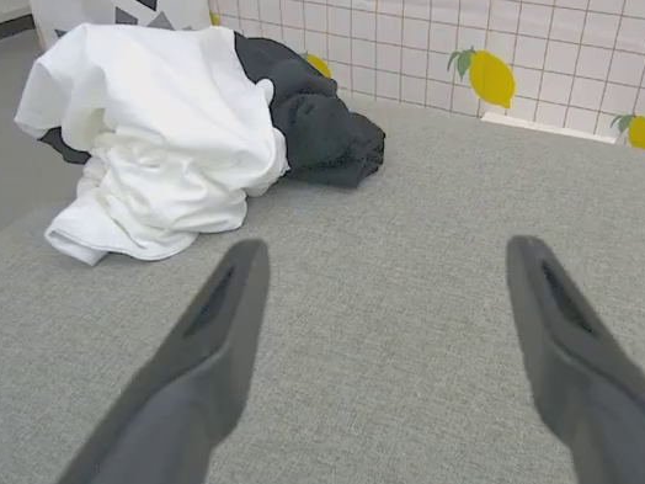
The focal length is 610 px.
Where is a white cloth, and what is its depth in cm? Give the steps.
Pixel: (150, 99)
Edge pixels: (124, 26), (181, 249)
Size in the image = √((181 − 124)² + (249 − 26)²) = 230 px
Physical size ≈ 12.9 cm
Distance from the camera = focal length × physical size / size in the image = 610 × 12.9 / 230 = 34.2 cm
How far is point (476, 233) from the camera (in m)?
0.36
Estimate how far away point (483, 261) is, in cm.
33.7
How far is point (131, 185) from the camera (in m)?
0.34
